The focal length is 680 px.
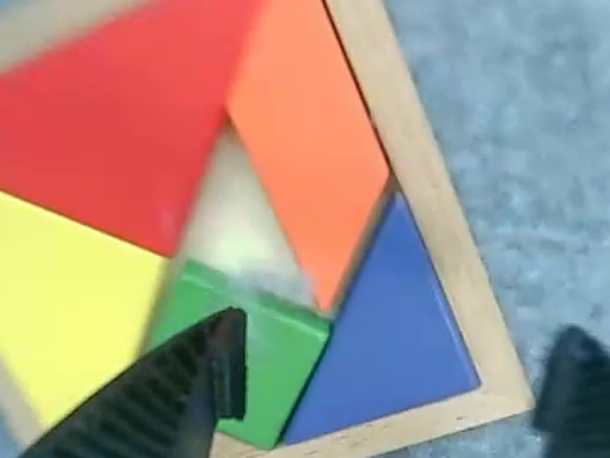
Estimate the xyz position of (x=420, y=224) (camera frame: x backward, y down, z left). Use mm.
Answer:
(-142, -1, -24)

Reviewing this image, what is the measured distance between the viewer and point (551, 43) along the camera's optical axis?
0.134 m

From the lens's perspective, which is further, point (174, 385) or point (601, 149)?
point (601, 149)

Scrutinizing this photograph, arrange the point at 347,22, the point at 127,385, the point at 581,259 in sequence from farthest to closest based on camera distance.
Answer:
the point at 581,259
the point at 347,22
the point at 127,385

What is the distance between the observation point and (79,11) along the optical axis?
132mm

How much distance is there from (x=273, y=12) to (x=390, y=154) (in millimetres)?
36

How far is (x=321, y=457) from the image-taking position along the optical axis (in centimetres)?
16.5

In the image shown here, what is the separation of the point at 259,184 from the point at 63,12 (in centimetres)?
5.2

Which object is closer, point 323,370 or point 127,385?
point 127,385

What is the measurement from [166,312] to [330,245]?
0.041 m

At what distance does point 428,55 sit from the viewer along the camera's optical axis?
0.452ft

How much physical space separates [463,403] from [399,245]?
4.1cm

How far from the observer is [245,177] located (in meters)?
0.147

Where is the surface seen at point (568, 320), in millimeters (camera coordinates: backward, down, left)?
(-155, 20, -58)

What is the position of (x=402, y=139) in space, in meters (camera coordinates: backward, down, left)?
(-0.136, -0.018, -0.019)

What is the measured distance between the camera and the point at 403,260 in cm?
14.5

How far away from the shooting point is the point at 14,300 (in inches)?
6.22

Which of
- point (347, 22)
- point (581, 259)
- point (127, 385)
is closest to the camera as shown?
point (127, 385)

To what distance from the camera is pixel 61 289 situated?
0.510 feet

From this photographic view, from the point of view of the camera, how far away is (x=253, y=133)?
13.7 cm

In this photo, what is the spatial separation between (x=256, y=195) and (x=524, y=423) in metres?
0.083

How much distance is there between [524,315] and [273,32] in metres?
0.083

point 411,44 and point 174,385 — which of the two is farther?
point 411,44
